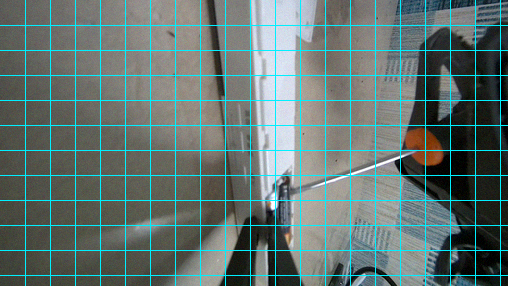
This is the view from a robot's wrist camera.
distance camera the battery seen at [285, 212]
About 97 mm.
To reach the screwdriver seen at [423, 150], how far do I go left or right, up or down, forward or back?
Right by 91 mm, then up by 26 mm, then forward by 24 mm.
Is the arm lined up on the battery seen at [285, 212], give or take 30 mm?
Yep.
